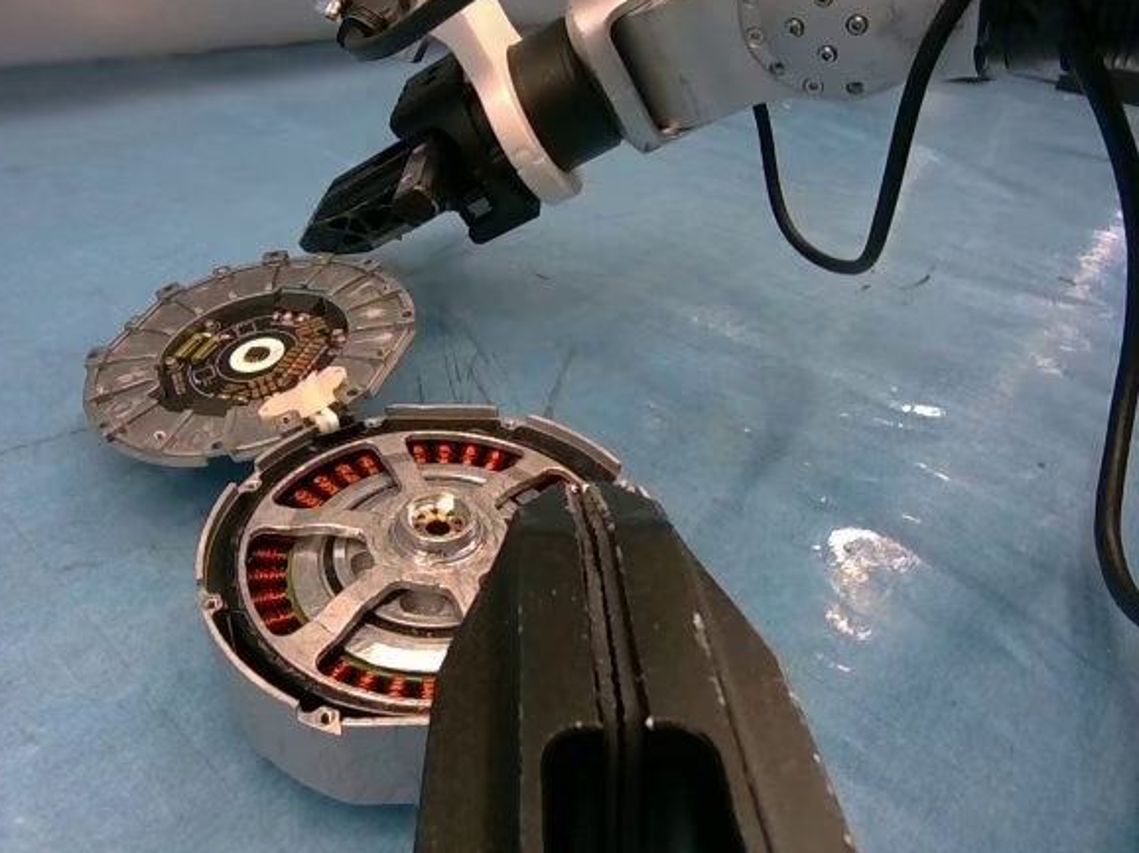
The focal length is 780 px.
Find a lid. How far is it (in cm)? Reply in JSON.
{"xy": [249, 353], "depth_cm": 21.5}
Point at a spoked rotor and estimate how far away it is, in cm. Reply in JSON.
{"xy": [440, 515], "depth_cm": 16.3}
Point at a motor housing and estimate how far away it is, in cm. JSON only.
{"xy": [296, 731], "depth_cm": 13.3}
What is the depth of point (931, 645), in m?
0.19
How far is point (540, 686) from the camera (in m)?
0.06
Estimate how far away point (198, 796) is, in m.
0.15
